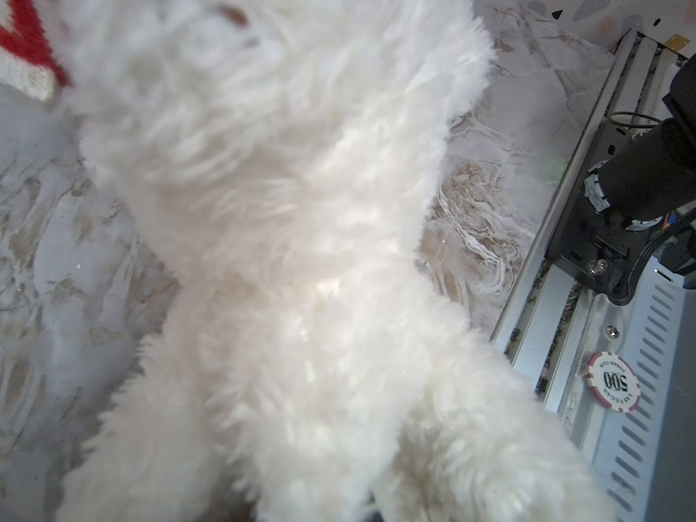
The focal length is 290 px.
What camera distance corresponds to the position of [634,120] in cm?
39.7

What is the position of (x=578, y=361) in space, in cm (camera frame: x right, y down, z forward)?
(18.0, 7.5, 25.1)

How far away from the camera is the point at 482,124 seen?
1.114ft

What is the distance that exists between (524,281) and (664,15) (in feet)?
1.561

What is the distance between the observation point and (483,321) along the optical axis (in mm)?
247

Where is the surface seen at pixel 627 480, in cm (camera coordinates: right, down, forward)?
(19.4, 14.4, 22.1)

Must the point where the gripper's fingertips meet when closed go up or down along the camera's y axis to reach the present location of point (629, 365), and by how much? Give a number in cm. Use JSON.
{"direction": "down", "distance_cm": 2.4}

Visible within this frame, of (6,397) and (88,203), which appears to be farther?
(88,203)

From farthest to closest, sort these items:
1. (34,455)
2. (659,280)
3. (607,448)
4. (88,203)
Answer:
1. (659,280)
2. (607,448)
3. (88,203)
4. (34,455)

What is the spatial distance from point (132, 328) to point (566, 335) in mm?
334

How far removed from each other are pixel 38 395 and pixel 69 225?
4.38 inches

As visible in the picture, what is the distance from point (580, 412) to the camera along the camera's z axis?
9.18 inches

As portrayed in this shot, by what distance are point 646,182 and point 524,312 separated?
5.64 inches

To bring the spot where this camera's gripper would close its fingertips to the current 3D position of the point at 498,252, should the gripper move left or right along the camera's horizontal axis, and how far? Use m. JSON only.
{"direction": "right", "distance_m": 0.142}

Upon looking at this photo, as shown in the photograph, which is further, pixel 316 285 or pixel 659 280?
pixel 659 280

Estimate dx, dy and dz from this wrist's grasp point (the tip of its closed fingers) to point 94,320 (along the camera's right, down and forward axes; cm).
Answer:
(-15.9, -1.8, 8.6)

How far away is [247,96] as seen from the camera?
0.045 metres

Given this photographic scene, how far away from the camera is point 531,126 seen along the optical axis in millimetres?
356

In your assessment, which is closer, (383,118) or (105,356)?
(383,118)

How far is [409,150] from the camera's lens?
6.3cm

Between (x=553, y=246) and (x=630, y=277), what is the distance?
6.2cm

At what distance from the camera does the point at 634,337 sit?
271 mm

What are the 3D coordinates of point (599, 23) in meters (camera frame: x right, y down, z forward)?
(0.370, -0.330, 0.502)

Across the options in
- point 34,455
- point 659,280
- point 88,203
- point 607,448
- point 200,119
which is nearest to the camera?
point 200,119

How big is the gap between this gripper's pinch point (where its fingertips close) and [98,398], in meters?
0.161

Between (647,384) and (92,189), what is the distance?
0.462 meters

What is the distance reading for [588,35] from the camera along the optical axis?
0.512 metres
